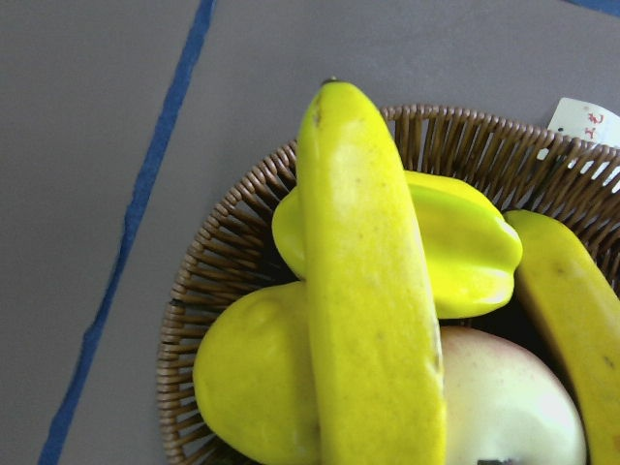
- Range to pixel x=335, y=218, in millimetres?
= 130
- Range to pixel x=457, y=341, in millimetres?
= 175
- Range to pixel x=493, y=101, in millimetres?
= 242
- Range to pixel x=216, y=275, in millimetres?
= 203
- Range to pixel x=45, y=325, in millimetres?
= 237
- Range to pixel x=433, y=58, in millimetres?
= 245
